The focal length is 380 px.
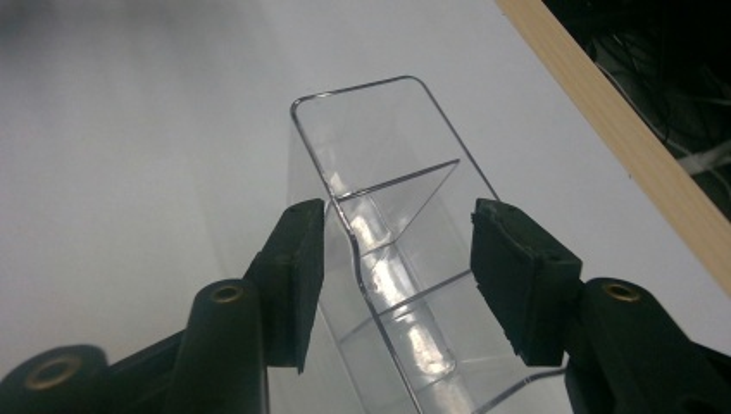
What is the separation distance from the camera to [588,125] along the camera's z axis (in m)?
0.332

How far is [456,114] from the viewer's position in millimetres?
303

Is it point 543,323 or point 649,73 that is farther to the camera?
point 649,73

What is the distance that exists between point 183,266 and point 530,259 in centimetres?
19.2

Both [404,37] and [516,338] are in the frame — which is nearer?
[516,338]

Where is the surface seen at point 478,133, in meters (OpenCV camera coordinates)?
(0.091, -0.058, 0.299)

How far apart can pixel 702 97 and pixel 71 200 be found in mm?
2072

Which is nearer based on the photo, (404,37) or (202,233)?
(202,233)

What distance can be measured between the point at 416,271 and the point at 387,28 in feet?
0.723

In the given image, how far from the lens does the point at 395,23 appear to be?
0.336 metres

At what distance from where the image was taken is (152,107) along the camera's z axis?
0.818 ft

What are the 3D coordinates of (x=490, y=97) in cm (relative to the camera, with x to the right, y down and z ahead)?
(10.8, -9.3, 32.0)

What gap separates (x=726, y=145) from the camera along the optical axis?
1.260m

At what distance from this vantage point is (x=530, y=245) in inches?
2.99

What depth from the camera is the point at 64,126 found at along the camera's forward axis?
230 millimetres

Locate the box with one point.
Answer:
(380,147)

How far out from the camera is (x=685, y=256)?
0.289m

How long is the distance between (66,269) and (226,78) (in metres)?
0.158
